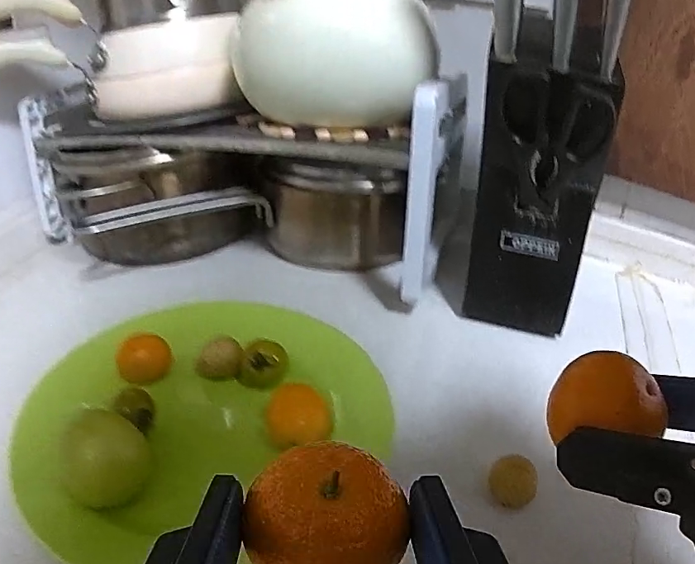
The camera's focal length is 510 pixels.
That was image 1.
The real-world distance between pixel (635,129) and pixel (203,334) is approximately 42 cm.
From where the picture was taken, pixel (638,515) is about 23 cm away.
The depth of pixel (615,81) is 26 cm.
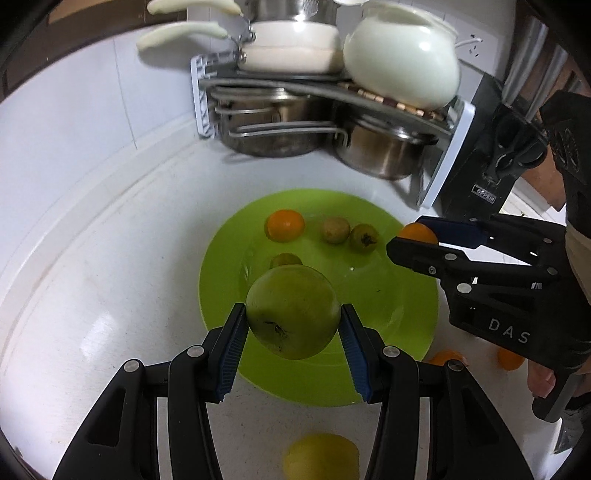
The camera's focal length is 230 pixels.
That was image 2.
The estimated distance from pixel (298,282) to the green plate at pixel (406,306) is 14 cm.
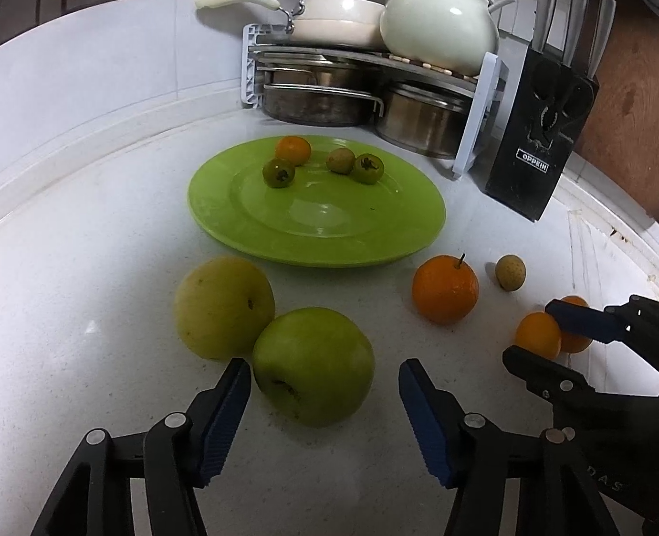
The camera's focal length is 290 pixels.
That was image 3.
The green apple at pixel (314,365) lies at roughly 10 cm from the camera.
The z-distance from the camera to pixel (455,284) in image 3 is 15 cm.
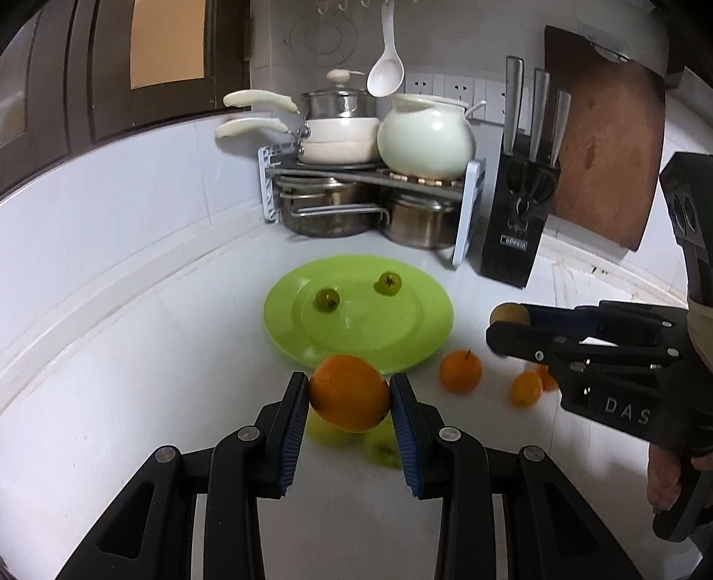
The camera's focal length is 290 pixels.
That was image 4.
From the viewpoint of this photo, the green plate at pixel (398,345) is 29 cm away.
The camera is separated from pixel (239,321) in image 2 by 10 cm.
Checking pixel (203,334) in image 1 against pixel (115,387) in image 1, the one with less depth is pixel (115,387) in image 1.
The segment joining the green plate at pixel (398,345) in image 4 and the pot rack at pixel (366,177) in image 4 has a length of 27 cm.
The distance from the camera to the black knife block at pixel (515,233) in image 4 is 37 cm.
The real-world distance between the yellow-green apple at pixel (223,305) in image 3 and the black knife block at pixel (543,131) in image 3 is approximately 36 cm.
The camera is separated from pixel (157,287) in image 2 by 19 cm.
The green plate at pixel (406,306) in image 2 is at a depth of 18 cm.
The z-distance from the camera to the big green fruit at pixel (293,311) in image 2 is 9 cm.
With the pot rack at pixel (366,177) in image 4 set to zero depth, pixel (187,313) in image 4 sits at -8 cm.
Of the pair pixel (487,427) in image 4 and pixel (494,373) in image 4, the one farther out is pixel (494,373) in image 4.
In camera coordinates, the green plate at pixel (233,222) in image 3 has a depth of 20 cm.
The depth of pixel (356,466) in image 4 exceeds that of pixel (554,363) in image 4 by 9 cm.
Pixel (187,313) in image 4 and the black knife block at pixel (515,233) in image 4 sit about 48 cm from each other.
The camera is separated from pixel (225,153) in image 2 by 34 cm.
